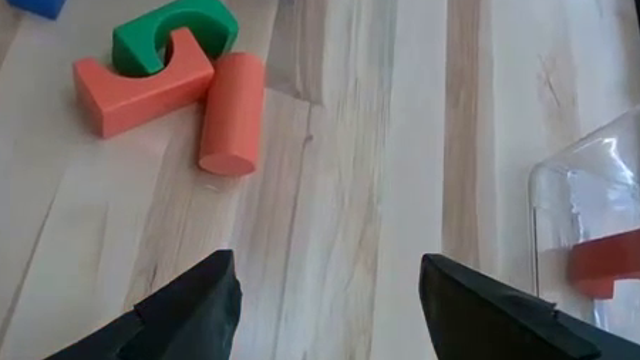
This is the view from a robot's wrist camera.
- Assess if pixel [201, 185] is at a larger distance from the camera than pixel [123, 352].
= yes
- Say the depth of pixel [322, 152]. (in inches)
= 11.0
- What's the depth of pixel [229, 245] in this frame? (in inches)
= 9.4
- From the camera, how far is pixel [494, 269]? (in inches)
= 11.9
